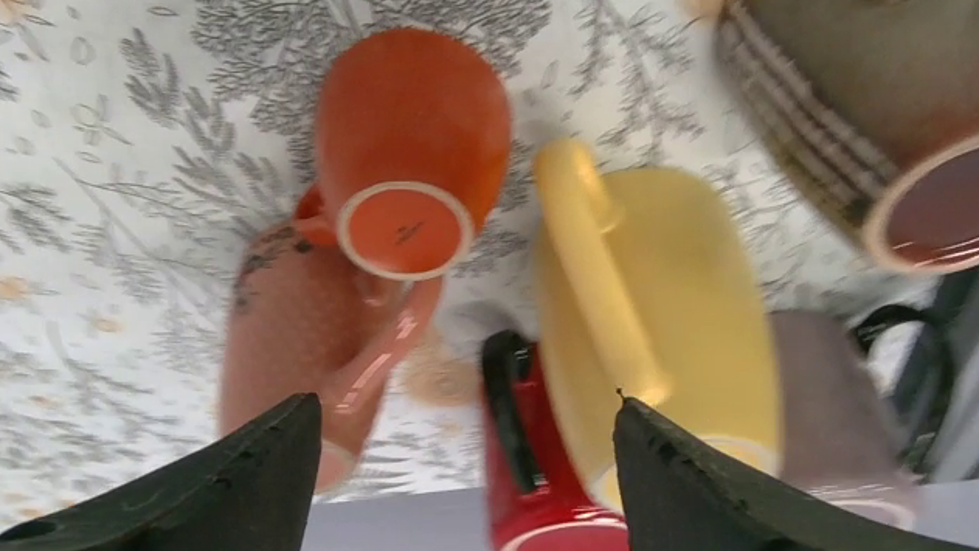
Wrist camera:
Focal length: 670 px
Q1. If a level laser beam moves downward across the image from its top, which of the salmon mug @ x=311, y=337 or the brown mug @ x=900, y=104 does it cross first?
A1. the brown mug

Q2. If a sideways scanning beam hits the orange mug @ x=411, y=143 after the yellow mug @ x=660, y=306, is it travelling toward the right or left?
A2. left

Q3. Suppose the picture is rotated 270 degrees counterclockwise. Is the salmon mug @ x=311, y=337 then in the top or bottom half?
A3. top

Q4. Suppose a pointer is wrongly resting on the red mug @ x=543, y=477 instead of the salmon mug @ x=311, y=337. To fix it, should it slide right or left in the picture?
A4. left

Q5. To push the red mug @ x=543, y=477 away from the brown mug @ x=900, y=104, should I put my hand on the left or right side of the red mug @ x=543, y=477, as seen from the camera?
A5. right

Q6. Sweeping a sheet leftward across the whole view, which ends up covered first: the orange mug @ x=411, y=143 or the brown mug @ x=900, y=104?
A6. the brown mug

